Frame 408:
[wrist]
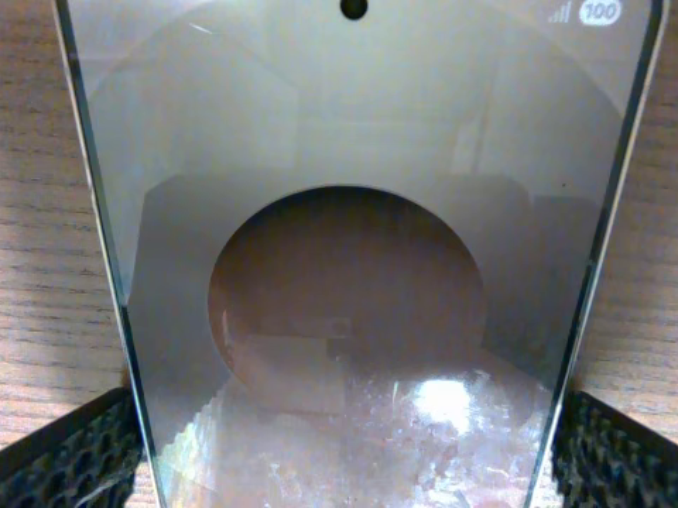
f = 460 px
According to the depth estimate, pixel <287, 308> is 0.077 metres from the camera.
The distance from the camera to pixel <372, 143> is 0.066 metres.
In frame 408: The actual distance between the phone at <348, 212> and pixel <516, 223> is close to 0.026 metres.
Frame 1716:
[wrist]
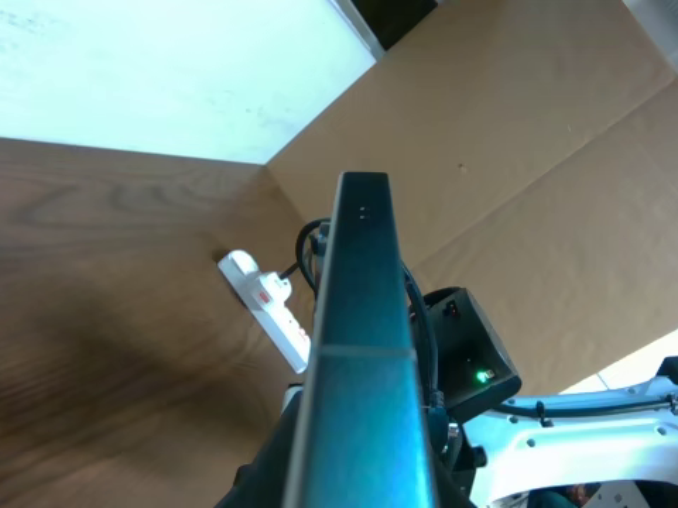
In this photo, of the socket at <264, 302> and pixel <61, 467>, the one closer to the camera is pixel <61, 467>.
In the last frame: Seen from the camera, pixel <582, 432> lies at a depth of 0.302 metres.
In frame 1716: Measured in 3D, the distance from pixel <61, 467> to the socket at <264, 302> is 0.349 metres.
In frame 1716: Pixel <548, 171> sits 0.909 metres from the camera.
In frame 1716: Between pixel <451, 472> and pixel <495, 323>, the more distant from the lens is pixel <495, 323>.
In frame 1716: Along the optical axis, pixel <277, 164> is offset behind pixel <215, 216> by 0.316 metres.
